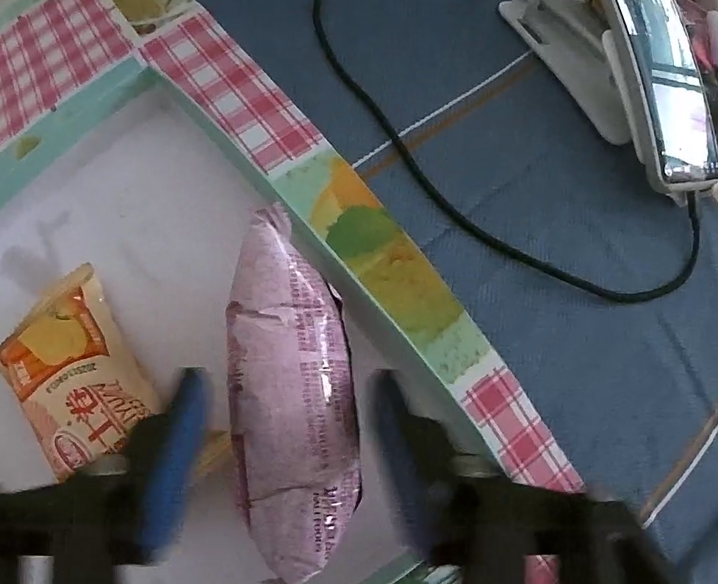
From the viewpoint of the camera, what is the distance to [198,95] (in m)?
0.21

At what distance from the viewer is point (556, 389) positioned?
0.17 m

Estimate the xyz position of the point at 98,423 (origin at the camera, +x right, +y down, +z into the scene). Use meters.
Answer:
(-0.081, 0.044, 0.123)

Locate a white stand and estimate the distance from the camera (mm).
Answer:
(575, 63), 211 mm

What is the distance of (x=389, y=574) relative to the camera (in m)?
0.13

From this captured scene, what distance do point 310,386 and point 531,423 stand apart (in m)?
0.11

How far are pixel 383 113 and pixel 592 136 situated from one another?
0.372 ft

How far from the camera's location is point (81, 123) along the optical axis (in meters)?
0.17

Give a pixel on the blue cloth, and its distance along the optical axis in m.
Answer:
(533, 293), 0.185 m

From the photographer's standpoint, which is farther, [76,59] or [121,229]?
[76,59]

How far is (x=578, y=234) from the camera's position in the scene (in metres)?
0.19

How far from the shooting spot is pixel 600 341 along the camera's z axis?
0.592ft

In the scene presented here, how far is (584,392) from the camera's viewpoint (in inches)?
6.87

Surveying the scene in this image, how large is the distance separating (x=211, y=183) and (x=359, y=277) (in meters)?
0.08

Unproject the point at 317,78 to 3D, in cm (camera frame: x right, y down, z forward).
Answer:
(-1.8, -10.7, 21.0)

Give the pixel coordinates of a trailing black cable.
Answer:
(407,155)

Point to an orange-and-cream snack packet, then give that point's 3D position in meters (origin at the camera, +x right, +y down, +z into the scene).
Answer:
(70, 374), at (-0.096, 0.030, 0.129)

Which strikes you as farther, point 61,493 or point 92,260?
point 92,260

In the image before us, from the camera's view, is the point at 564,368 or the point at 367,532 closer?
the point at 367,532

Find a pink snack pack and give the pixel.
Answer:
(290,404)

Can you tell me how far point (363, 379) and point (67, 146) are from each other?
173 mm

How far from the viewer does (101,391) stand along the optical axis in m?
0.13
